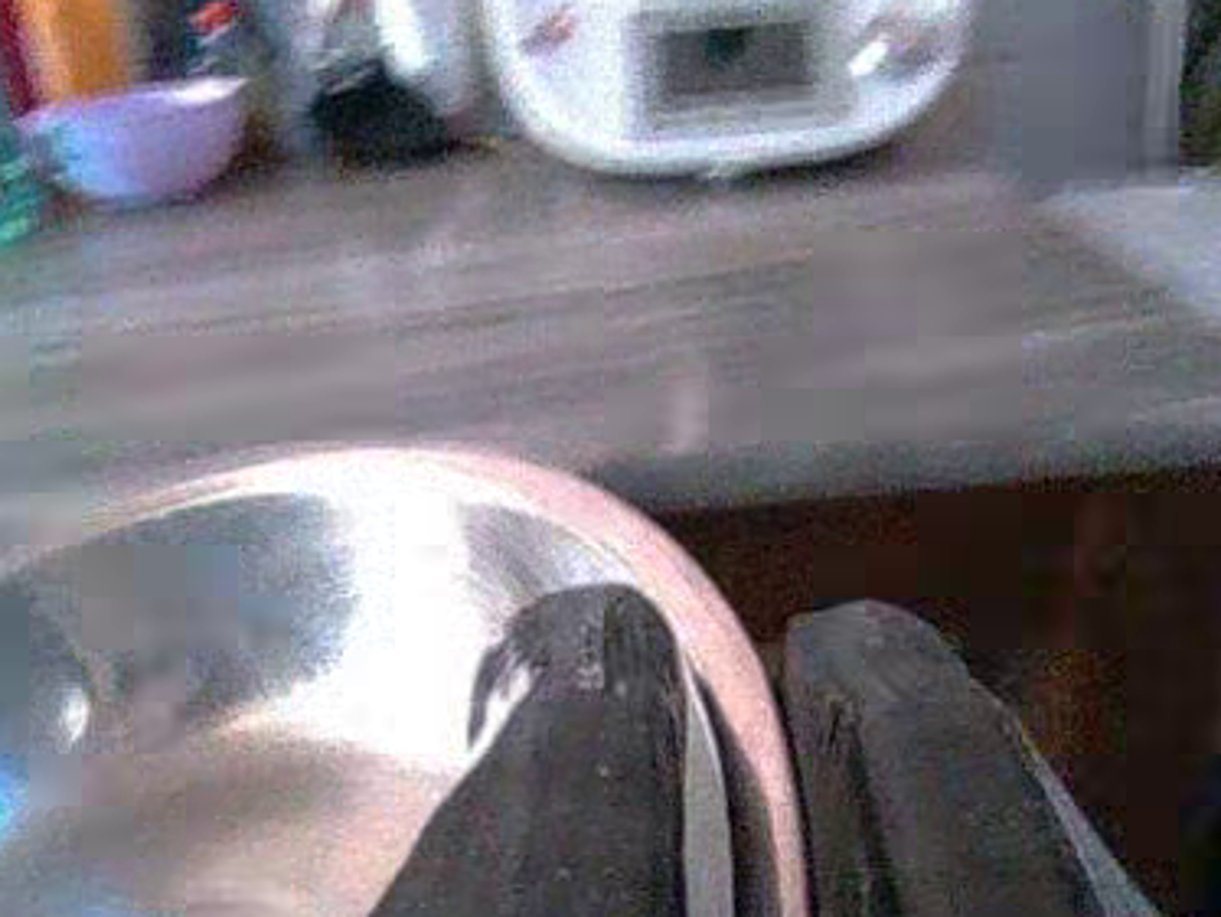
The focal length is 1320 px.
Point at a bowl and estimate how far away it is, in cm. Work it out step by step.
Position in the image: (151, 141)
Opposite edges: (49, 164), (244, 126)
Size in pixels = √((244 - 49)² + (164 - 126)²) = 199 px
Physical size ≈ 12.3 cm
Depth = focal length · physical size / size in pixels = 1320 · 12.3 / 199 = 81.6 cm
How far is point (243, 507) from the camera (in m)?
0.174
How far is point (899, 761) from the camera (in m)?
0.077
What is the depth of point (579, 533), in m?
0.135
